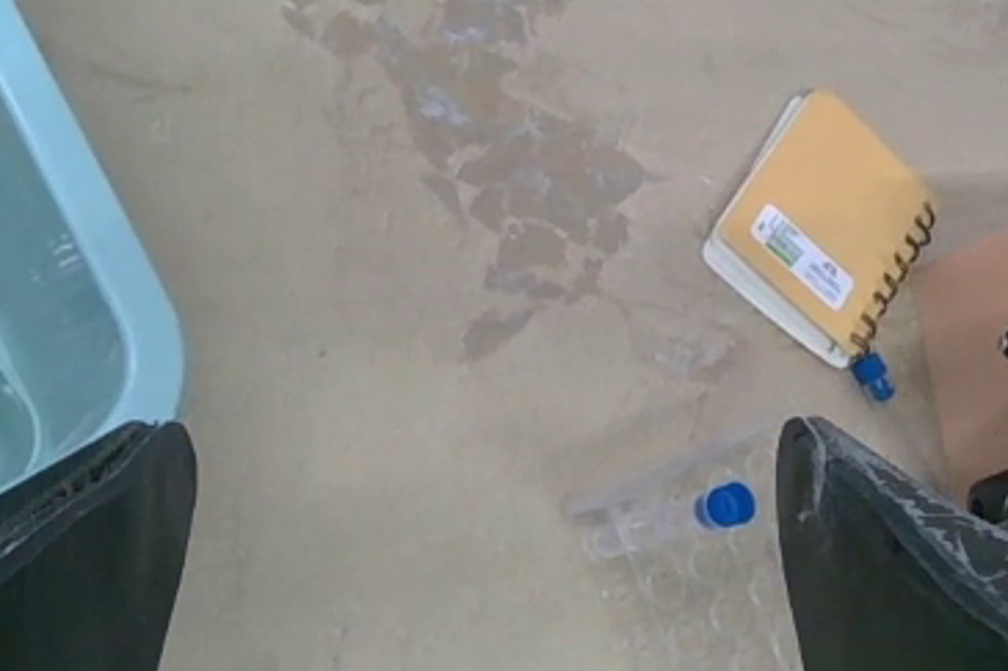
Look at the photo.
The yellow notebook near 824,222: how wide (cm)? approx. 9 cm
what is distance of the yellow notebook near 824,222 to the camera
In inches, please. approx. 20 in
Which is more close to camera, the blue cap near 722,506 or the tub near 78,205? the tub
